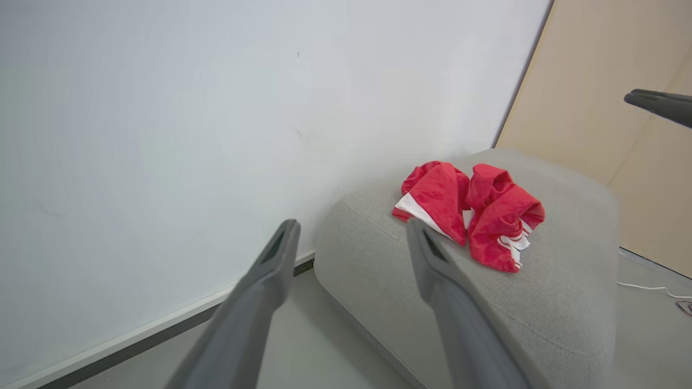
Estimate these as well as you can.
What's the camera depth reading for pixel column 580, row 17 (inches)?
44.6
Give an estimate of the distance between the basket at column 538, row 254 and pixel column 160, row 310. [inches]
Not in frame
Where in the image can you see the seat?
column 568, row 302
